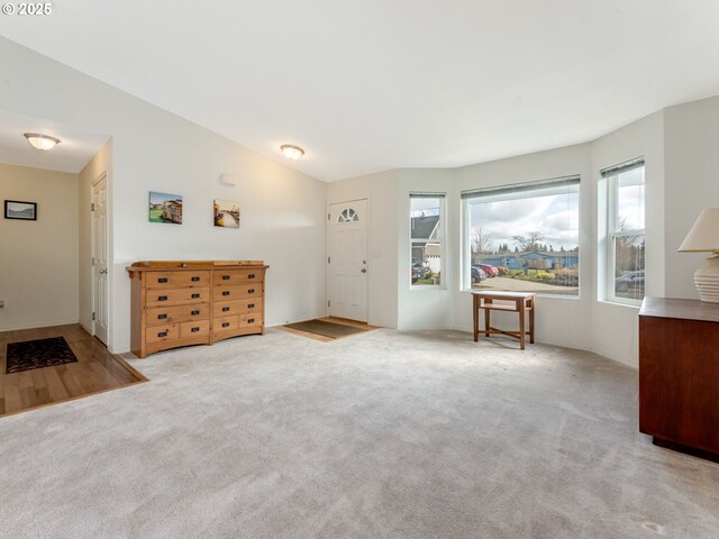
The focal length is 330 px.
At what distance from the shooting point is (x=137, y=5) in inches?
105

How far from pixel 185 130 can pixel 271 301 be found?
2.68 m

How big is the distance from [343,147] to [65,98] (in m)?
3.10

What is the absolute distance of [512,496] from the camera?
1525 millimetres

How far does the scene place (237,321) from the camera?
14.6ft

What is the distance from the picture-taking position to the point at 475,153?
4492 mm

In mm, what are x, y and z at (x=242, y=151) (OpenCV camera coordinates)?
(-1758, -1775, 4969)

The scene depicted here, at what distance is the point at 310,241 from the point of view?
19.6 feet

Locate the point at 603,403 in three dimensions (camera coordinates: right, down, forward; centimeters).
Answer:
(186, 102, 253)

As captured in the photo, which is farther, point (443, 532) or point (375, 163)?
point (375, 163)

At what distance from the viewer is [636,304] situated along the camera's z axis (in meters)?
3.53

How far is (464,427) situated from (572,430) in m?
0.68

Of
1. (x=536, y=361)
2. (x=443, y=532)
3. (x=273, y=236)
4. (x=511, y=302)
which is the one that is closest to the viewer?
(x=443, y=532)

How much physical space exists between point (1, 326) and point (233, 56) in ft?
17.2

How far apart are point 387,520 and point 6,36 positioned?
502 cm

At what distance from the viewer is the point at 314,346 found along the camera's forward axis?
4.16m

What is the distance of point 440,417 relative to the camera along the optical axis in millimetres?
2307

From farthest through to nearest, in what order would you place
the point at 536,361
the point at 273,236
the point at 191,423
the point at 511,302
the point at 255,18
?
1. the point at 273,236
2. the point at 511,302
3. the point at 536,361
4. the point at 255,18
5. the point at 191,423

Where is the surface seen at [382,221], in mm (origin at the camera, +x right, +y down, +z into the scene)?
(377, -781, 5426)

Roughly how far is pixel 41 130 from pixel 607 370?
6498mm

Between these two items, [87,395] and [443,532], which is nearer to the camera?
[443,532]

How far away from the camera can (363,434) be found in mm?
2082

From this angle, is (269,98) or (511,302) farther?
(511,302)
